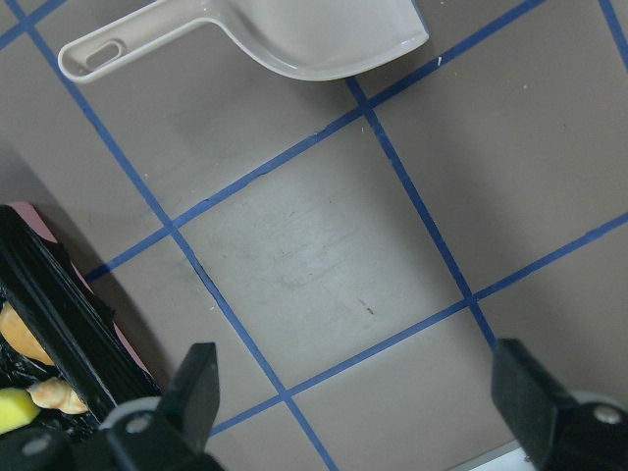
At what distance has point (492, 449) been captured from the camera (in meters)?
0.55

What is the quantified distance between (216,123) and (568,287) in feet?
1.35

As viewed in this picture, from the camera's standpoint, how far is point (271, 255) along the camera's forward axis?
493 mm

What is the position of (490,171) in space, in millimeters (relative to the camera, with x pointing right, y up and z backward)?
(171, 64, -468)

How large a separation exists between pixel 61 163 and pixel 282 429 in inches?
15.16

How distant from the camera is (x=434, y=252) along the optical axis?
1.610 feet

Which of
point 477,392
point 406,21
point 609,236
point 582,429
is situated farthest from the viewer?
point 477,392

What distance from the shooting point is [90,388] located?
43.3 centimetres

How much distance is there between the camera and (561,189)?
18.58 inches

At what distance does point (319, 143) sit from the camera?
46.3 cm

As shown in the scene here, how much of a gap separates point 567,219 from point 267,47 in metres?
0.35

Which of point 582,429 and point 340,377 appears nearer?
point 582,429

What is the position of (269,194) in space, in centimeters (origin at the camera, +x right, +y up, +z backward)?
(-5.4, 4.1, -47.6)

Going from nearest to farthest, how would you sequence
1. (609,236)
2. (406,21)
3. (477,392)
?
(406,21) < (609,236) < (477,392)

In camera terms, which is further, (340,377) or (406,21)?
(340,377)

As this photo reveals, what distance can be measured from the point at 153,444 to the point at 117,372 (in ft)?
1.40

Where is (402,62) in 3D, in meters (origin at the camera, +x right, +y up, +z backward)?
(0.078, 0.166, -0.443)

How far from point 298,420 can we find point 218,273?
20.4cm

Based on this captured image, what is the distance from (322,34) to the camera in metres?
0.43

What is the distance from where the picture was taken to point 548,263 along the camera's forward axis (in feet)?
1.62

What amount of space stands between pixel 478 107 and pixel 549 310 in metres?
0.24

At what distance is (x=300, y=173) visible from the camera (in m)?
0.47

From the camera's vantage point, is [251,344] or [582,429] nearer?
[582,429]
